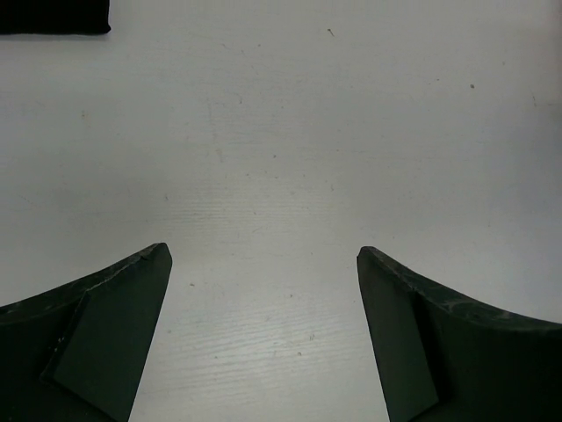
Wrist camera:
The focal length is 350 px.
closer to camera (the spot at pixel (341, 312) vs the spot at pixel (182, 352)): the spot at pixel (182, 352)
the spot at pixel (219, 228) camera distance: 319 millimeters
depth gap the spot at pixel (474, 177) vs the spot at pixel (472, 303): 338 millimeters
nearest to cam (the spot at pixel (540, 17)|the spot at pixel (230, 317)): the spot at pixel (230, 317)
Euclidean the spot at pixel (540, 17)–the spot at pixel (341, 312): 527 millimeters
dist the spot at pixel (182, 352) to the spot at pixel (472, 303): 266 millimeters
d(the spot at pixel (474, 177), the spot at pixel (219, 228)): 322 millimeters
